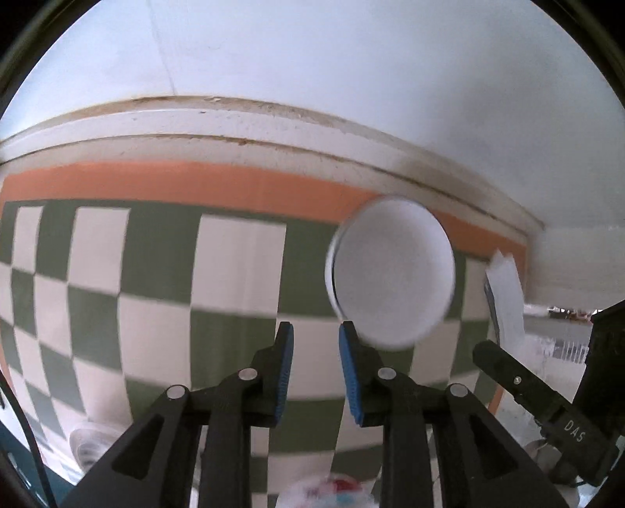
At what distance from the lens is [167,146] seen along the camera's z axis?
0.18 meters

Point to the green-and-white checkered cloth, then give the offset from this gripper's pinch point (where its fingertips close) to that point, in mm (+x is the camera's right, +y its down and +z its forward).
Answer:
[156, 273], offset (-139, -28, 45)

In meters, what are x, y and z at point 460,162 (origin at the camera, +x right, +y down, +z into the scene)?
(0.156, -0.112, 0.209)

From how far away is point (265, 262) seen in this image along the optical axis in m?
0.20

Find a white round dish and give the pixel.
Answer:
(390, 273)

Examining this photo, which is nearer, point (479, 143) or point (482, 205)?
point (479, 143)

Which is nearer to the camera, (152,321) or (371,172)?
(152,321)

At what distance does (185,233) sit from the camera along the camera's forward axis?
0.18 metres

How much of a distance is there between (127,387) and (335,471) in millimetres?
256

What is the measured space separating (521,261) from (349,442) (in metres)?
0.40

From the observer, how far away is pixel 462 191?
253 mm

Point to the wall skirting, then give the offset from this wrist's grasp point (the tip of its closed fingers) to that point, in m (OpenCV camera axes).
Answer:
[273, 129], offset (-0.038, -0.157, 0.057)

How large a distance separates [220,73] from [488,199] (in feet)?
1.12

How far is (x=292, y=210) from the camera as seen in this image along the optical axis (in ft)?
0.69

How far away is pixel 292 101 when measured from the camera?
6.38 inches

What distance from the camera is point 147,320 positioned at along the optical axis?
0.17 metres

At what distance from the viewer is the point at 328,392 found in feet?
0.70

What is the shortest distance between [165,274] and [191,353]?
73 mm

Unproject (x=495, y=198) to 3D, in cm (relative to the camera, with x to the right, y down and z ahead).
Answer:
(24.7, -9.3, 25.3)

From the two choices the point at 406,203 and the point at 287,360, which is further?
the point at 406,203
